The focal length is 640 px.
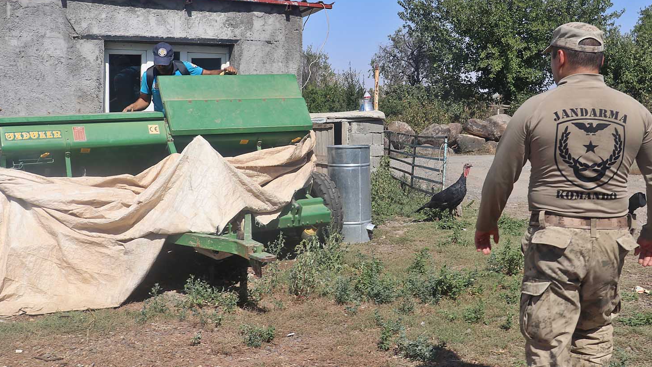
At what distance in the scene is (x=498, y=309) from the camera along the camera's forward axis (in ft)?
17.8

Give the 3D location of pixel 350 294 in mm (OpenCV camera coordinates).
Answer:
(215, 994, 5722)

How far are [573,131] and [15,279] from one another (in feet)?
15.3

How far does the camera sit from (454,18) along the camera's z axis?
3266cm

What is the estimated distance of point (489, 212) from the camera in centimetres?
329

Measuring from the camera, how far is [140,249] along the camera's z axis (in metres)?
5.55

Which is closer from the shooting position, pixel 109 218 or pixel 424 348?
pixel 424 348

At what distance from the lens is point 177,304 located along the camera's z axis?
5529 millimetres

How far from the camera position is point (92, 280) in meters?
5.54

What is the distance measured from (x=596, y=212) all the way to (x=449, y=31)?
32.2 m

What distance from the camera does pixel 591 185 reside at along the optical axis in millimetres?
3034

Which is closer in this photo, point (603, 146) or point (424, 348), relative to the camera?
point (603, 146)

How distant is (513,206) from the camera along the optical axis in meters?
11.5

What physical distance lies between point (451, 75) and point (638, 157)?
106 feet

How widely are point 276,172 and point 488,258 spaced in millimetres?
2490

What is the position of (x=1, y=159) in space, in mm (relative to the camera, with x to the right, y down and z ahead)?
(-3087, -231, 5952)

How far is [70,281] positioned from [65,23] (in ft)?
13.3

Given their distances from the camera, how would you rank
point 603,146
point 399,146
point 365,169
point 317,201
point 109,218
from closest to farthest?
point 603,146 → point 109,218 → point 317,201 → point 365,169 → point 399,146

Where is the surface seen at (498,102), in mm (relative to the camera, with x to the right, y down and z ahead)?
(8473, -3977, 31631)

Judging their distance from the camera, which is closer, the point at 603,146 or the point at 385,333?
the point at 603,146

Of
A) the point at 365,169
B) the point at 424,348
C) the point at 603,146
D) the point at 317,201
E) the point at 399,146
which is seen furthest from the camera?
the point at 399,146

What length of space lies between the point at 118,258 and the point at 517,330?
11.1 ft

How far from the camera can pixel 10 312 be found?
527 centimetres
